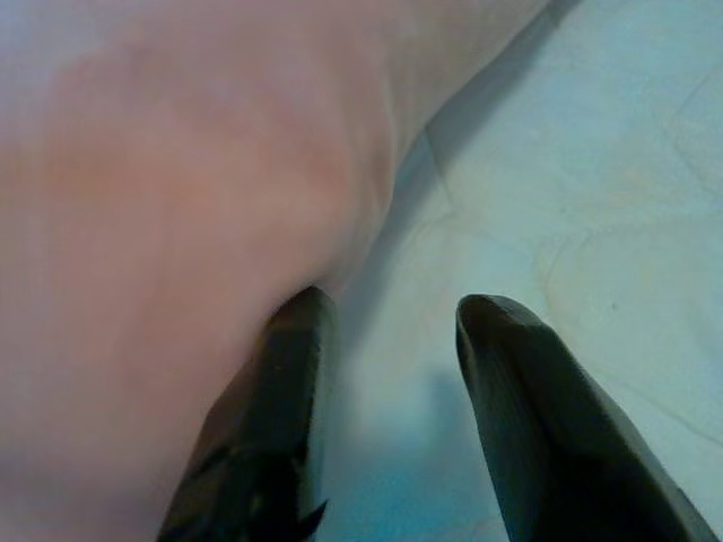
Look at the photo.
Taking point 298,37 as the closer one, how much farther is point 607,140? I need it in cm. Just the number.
11.4
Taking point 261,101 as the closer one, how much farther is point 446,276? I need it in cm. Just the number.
8.9
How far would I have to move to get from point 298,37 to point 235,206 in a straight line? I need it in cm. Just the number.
4.8
